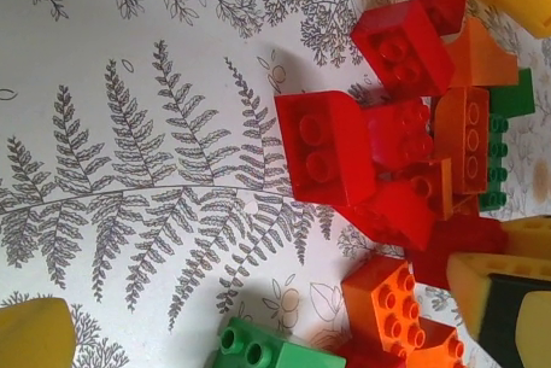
Question: Is the horizontal gap from the orange brick near x=382, y=307 to the left edge bigger than half the image width?
a) yes
b) no
Answer: a

Question: Tapping the orange brick near x=382, y=307 on its left edge sends it which way, toward the centre or away from the centre of the image?
a) toward the centre
b) away from the centre
Answer: b

